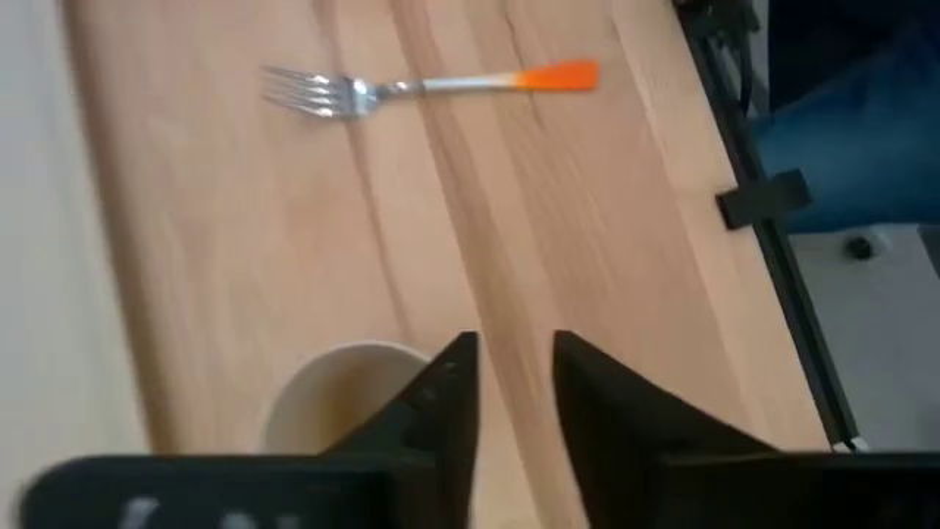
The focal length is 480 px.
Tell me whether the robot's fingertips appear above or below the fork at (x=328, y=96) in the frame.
Below.
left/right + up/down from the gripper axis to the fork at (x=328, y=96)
Left: 10.3 cm, then up: 5.6 cm.
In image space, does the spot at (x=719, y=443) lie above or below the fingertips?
Below.
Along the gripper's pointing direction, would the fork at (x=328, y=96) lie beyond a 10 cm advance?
Yes.
